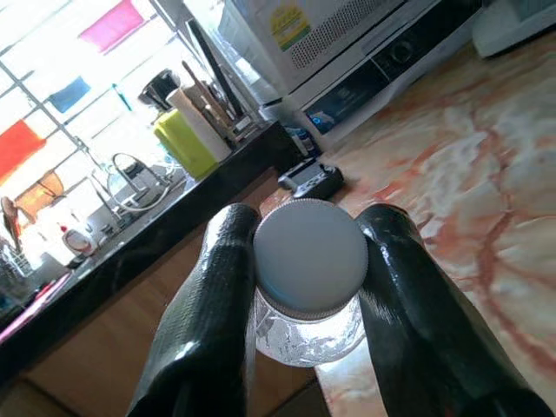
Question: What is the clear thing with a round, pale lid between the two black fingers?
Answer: It is a clear container with a screw-on lid.

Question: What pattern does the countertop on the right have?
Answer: A marble-like pattern with reddish veins

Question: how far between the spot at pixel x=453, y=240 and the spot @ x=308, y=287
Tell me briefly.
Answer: I get 10.8 inches.

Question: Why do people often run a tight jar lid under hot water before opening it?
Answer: The heat makes the lid expand slightly, so it is easier to twist off.

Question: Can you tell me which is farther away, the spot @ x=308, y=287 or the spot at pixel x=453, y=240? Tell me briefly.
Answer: the spot at pixel x=453, y=240

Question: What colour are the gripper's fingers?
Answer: Black

